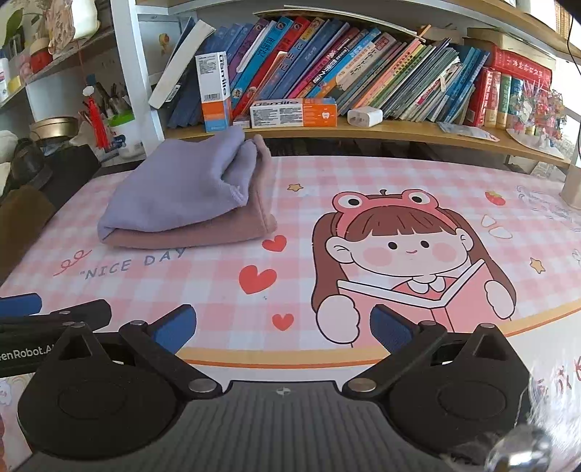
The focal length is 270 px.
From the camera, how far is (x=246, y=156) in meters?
0.316

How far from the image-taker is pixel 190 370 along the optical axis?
6.2 centimetres

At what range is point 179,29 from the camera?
49.6 centimetres

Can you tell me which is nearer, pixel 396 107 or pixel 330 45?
pixel 330 45

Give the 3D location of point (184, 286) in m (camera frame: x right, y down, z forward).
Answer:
(-0.090, 0.042, 0.240)

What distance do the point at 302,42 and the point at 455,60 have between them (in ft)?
0.962

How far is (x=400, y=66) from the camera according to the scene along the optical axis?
384mm

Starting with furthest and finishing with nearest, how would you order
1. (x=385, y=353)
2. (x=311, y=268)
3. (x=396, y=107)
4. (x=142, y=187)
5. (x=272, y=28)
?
(x=396, y=107) > (x=272, y=28) > (x=142, y=187) > (x=311, y=268) > (x=385, y=353)

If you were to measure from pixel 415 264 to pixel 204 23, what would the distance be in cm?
45.0

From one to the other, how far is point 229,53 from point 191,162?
10.01 inches

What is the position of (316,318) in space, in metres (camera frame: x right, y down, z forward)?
(0.027, 0.060, 0.204)

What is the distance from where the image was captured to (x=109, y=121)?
47.0 centimetres

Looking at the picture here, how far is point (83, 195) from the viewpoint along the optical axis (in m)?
0.424

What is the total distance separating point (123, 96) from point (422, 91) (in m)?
0.675

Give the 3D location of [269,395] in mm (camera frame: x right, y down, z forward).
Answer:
(-3, 35, 54)

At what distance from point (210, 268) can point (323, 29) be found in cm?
42.8

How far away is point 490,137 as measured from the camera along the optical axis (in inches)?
14.93

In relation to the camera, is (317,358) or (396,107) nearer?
(317,358)

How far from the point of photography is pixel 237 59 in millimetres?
404

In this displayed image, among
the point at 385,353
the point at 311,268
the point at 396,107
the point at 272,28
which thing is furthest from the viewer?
the point at 396,107

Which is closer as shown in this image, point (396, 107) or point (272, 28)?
point (272, 28)

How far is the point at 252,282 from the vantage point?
23.8 cm

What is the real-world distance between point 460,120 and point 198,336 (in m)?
0.598
